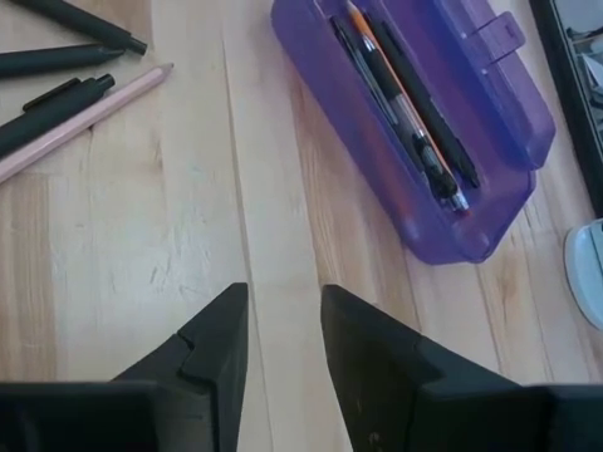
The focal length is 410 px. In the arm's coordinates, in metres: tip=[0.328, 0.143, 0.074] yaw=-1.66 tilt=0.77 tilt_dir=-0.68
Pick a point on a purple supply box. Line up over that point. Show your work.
Purple supply box: pixel (460, 42)
Going straight down, the gripper lands at: (172, 313)
Gap right in the picture ≈ 0.208 m
Gap up in the picture ≈ 0.211 m
Picture right, in the arm's axes = (cos(yaw), sin(yaw)) = (cos(-1.66), sin(-1.66)) = (-0.089, -0.996)
Picture up, in the arm's axes = (-sin(yaw), cos(yaw)) = (0.996, -0.089)
Move = gap right · picture right + gap up · picture up = 0.208 · (-0.089, -0.996) + 0.211 · (0.996, -0.089) = (0.192, -0.226) m
Goal = tip + move = (0.328, 0.143) + (0.192, -0.226) = (0.520, -0.083) m
Distance to move = √(0.192² + (-0.226)²) = 0.297 m
Lined up to begin with (within 0.02 m)? 0.297 ≥ 0.02, so no
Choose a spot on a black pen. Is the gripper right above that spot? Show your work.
Black pen: pixel (58, 106)
Going straight down, the gripper lands at: (172, 313)
Gap right in the picture ≈ -0.060 m
Gap up in the picture ≈ 0.088 m
Picture right, in the arm's axes = (cos(yaw), sin(yaw)) = (cos(-1.66), sin(-1.66)) = (-0.089, -0.996)
Picture up, in the arm's axes = (-sin(yaw), cos(yaw)) = (0.996, -0.089)
Move = gap right · picture right + gap up · picture up = -0.060 · (-0.089, -0.996) + 0.088 · (0.996, -0.089) = (0.093, 0.052) m
Goal = tip + move = (0.328, 0.143) + (0.093, 0.052) = (0.421, 0.195) m
Distance to move = √(0.093² + 0.052²) = 0.107 m
Lined up (within 0.02 m)? 0.107 ≥ 0.02, so no
